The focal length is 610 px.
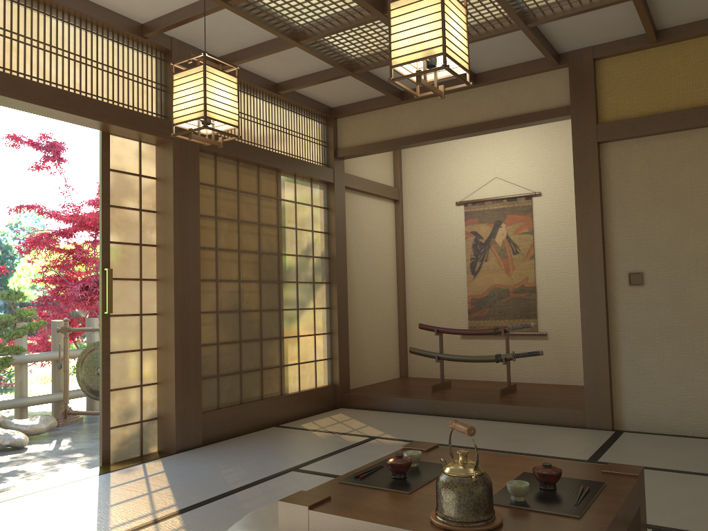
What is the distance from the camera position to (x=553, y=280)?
6.34 m

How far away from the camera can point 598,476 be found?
7.53 feet

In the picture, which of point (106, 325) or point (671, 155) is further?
point (671, 155)

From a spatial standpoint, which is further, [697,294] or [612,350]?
[612,350]

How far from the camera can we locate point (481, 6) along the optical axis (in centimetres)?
405

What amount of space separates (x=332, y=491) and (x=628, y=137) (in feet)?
12.3

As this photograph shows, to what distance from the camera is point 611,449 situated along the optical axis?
4.06 metres

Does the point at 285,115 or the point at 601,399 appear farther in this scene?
the point at 285,115

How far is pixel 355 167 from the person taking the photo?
21.8 feet

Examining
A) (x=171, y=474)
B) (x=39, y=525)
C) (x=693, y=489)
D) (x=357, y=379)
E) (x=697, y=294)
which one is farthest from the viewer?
(x=357, y=379)

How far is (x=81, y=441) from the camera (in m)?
5.26

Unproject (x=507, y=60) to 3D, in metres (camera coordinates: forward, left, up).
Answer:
(5.09, -1.27, 1.70)

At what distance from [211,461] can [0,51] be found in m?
2.79

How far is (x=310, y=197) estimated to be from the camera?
595cm

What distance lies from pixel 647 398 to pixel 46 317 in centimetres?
655

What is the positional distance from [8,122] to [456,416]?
8405 millimetres

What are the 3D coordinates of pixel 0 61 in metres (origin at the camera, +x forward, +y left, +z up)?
(3.52, 2.03, 1.17)

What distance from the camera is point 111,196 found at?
4.21 m

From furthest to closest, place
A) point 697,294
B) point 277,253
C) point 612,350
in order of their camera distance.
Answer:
point 277,253
point 612,350
point 697,294

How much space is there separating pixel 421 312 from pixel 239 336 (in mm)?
2741

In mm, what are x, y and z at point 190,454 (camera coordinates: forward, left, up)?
(4228, 1128, -1304)

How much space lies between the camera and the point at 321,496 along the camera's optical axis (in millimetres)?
2118

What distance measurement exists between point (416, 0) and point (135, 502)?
2772 mm
